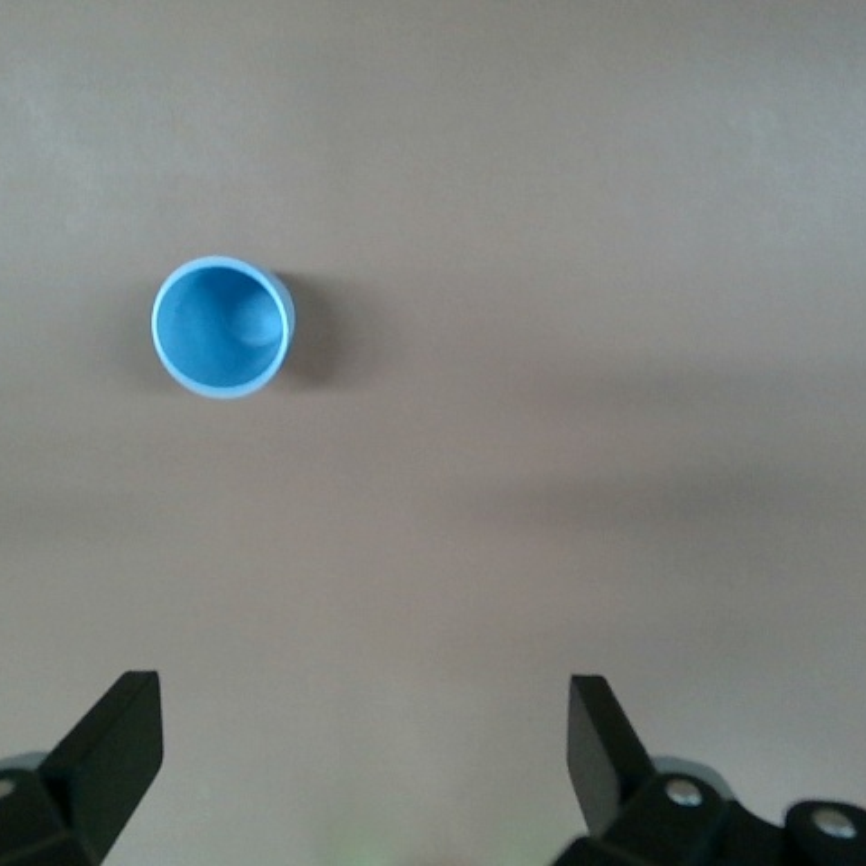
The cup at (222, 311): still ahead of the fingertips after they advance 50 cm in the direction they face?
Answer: no
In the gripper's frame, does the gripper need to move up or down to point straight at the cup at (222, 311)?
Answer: up
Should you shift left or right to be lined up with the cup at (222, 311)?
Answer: left
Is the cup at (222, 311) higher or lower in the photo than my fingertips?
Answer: higher
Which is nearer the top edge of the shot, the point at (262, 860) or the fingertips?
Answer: the fingertips
